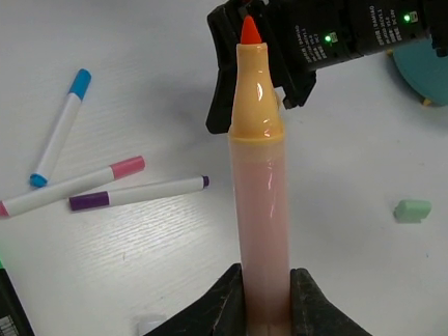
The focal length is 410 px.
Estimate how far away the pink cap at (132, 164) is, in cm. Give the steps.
True size ≈ 2.9 cm
Endpoints: (113, 172), (144, 161)
Apparent size = √((144 − 113)² + (172 − 161)²) = 33 px
Depth = focal length × true size ÷ apparent size = 410 × 2.9 ÷ 33 = 36.0 cm
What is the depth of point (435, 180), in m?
0.531
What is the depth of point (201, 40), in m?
0.451
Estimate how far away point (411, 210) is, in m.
0.473
